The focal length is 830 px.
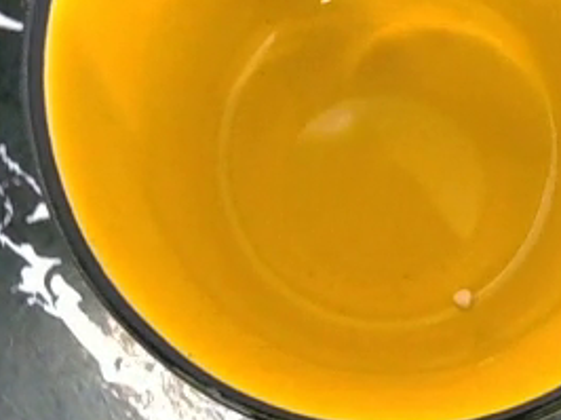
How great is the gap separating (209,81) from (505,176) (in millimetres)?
59

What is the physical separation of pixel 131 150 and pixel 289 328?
0.042m

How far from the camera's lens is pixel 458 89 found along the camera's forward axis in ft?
0.538

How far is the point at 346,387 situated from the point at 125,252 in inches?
1.53

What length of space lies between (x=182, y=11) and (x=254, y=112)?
0.034m

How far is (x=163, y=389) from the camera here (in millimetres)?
207

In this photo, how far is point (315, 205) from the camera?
6.63 inches

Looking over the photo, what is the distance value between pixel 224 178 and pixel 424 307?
0.046m

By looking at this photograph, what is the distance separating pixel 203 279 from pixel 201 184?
2.2 centimetres

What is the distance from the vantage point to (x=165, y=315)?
4.60 inches

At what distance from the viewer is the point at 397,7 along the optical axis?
6.23 inches

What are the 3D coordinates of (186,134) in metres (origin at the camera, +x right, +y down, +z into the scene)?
(-0.016, -0.013, 0.148)

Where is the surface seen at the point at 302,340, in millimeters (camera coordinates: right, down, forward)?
(4, 23, 145)

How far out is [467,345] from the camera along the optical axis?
0.138 meters

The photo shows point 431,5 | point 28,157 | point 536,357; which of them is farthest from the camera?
point 28,157

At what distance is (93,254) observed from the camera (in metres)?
0.110

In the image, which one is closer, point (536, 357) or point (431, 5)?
point (536, 357)

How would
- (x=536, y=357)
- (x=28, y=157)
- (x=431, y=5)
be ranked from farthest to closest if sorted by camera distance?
(x=28, y=157) → (x=431, y=5) → (x=536, y=357)

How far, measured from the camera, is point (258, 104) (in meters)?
0.166

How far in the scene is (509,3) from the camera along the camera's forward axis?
14.4 cm

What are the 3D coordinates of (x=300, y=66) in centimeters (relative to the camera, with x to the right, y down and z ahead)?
(0.4, -2.7, 16.6)

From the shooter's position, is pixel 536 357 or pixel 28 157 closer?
pixel 536 357
